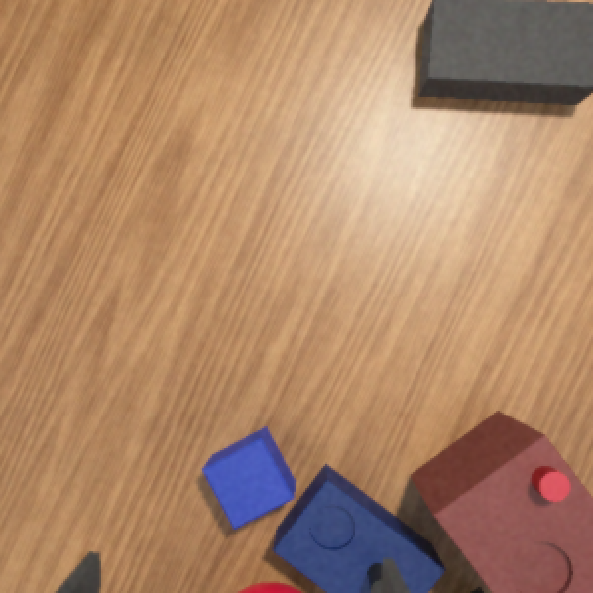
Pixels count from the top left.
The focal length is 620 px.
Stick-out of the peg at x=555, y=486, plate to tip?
0.01 meters
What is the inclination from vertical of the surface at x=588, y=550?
90°
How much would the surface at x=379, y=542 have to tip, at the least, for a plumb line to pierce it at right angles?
0°
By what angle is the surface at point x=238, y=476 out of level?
0°
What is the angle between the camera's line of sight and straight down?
2°
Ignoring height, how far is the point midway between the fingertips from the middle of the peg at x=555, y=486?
0.12 meters
